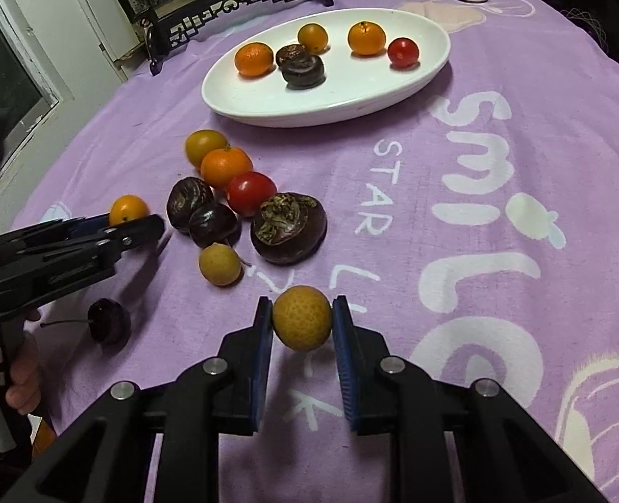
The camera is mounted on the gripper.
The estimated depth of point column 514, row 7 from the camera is 303 millimeters.
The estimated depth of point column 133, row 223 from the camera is 181 millimeters.
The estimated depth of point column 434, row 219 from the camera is 167 millimeters.
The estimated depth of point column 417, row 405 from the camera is 64 millimeters.
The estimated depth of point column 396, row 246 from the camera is 165 millimeters.
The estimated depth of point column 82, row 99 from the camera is 1028 millimeters.
